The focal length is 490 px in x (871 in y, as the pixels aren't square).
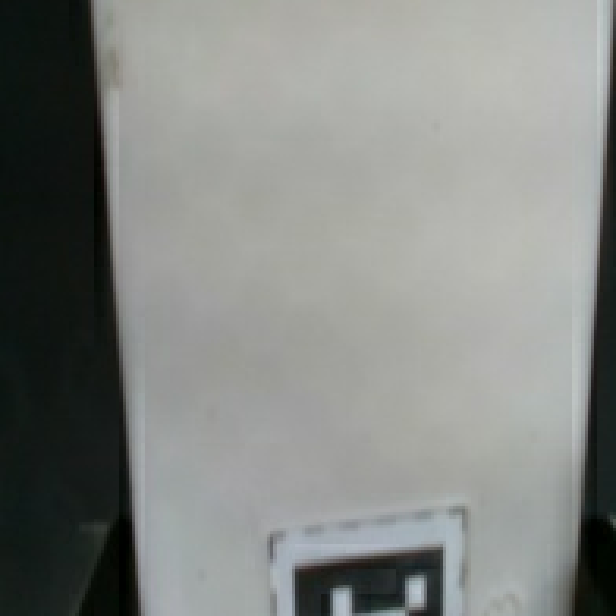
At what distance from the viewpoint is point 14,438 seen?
0.240 metres

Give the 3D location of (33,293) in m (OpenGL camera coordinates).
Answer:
(-0.123, 0.004, -0.227)

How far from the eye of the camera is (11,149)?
8.52 inches

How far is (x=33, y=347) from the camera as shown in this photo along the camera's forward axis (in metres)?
0.232

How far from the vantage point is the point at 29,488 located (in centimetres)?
24.4

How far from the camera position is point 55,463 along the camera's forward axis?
242mm

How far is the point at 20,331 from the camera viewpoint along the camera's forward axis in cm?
23.0

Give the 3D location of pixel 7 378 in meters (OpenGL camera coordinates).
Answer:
(-0.138, -0.018, -0.235)

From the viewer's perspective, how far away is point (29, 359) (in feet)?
0.764

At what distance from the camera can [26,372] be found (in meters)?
0.234

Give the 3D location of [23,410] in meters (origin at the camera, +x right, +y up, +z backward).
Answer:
(-0.132, -0.027, -0.237)

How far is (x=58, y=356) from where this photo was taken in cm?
23.2
